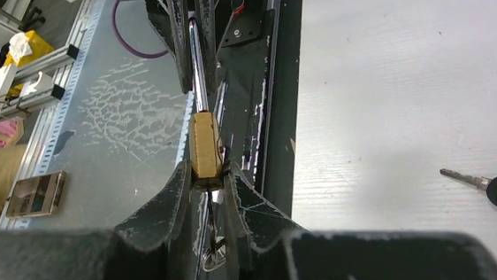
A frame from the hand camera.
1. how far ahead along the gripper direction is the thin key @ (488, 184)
4.9 centimetres
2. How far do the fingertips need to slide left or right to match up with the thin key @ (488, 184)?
right 21.2 centimetres
